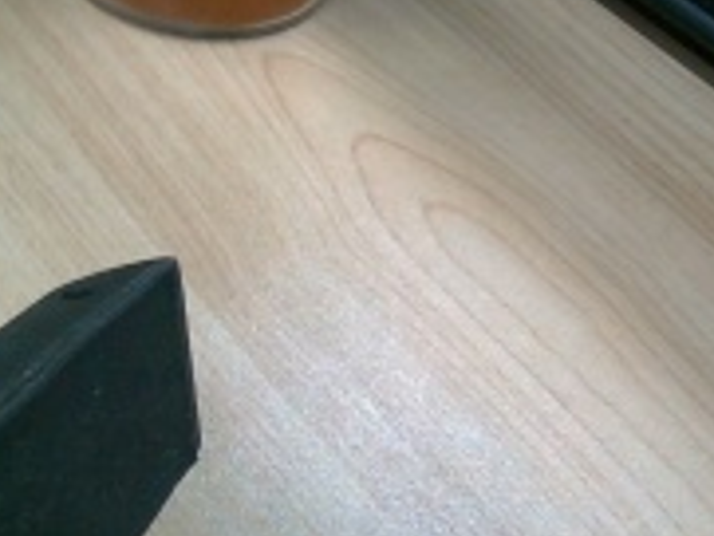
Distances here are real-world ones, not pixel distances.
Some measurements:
| distance the spot at column 625, row 159 to the spot at column 605, row 281 | 5.3 cm |
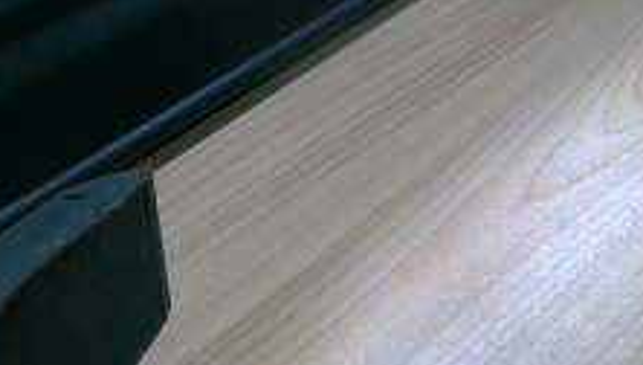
| distance the spot at column 73, row 39 to the spot at column 438, row 230 | 21.7 cm |
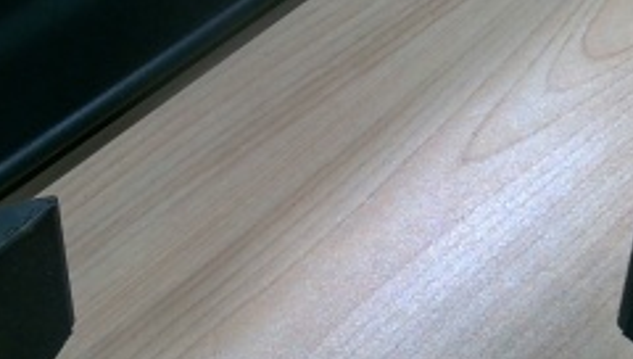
| distance the spot at column 589, row 254 to the spot at column 143, row 59 | 19.6 cm |
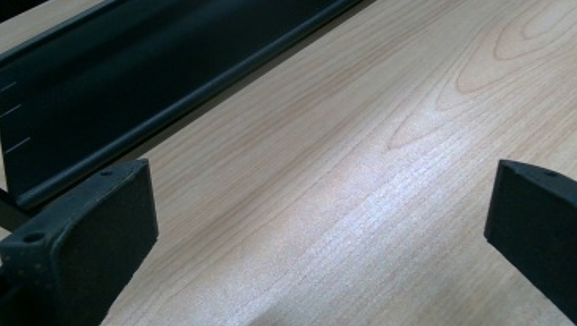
| distance the spot at column 501, row 192 to the spot at column 78, row 40 | 40.9 cm |
